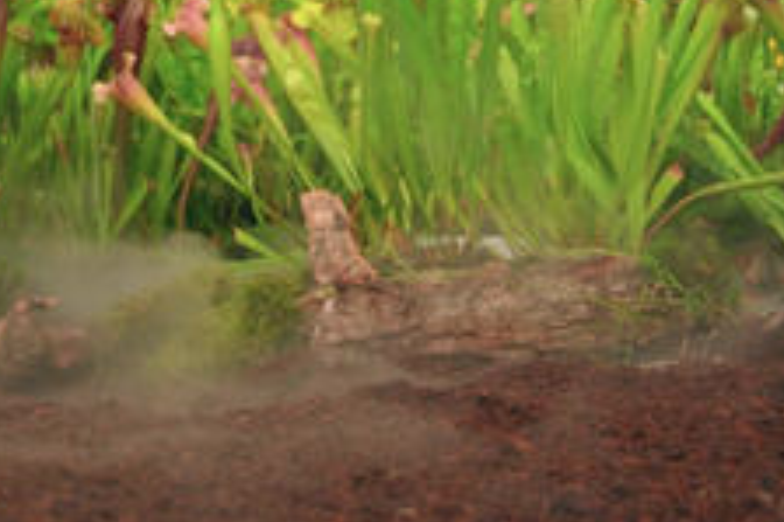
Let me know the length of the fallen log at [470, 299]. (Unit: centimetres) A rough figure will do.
approx. 38 cm
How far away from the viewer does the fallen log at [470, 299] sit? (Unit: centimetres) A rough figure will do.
approx. 157 cm
